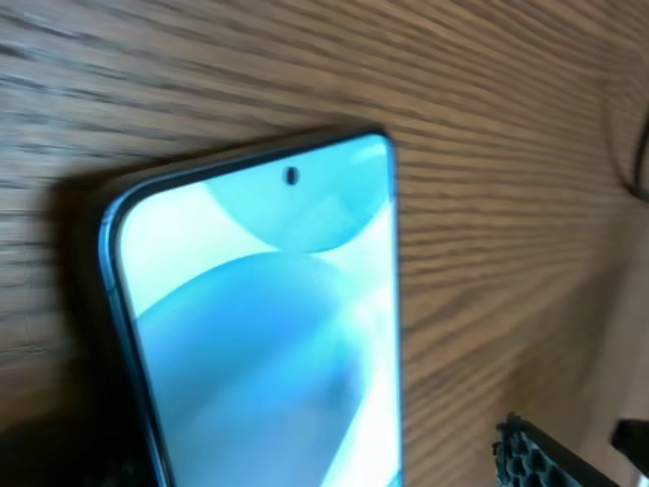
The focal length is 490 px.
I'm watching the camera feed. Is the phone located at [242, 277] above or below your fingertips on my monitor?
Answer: above
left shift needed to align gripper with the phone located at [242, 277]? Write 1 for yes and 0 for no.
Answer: 1
